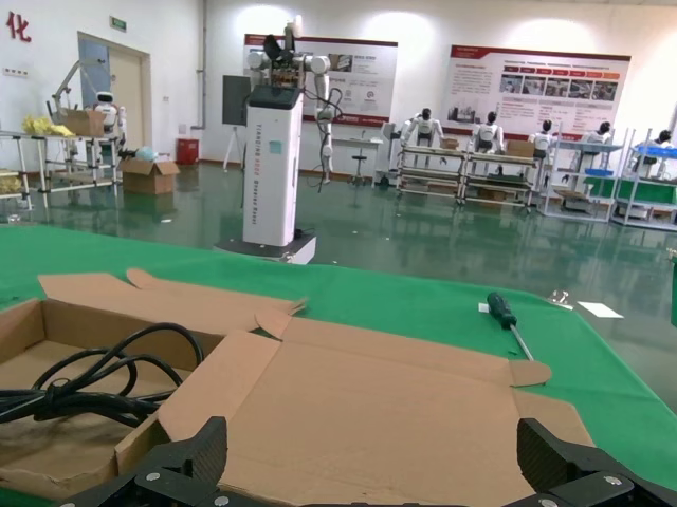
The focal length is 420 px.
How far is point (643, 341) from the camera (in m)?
2.45
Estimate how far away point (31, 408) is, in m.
0.32
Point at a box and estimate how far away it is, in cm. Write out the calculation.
Pixel: (144, 176)
Edge pixels: (123, 175), (174, 179)
Apparent size = sqrt((174 - 123)**2 + (179 - 175)**2) = 51 px
Real size ~ 60.8 cm
Depth = focal length * real size / apparent size = 420 * 60.8 / 51 = 500.7 cm
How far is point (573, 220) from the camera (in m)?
5.49
